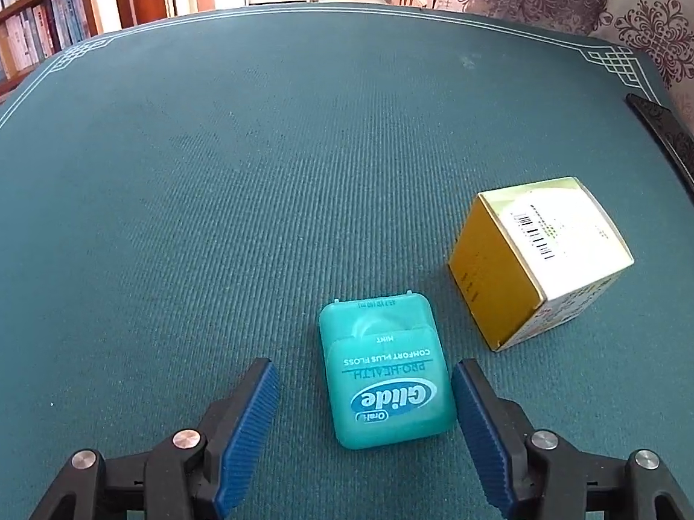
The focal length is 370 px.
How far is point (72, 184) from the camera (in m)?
0.168
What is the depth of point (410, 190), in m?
0.177
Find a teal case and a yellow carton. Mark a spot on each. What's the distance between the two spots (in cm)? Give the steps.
Teal case: pixel (386, 371), depth ≈ 11.2 cm
Yellow carton: pixel (537, 252), depth ≈ 10.7 cm
Difference across the image ≈ 6.0 cm
Depth difference = 11.2 - 10.7 = 0.5 cm
Total distance = sqrt(difference across the image^2 + depth difference^2) = sqrt(6.0^2 + 0.5^2) = 6.0 cm
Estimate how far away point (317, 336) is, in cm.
13.5
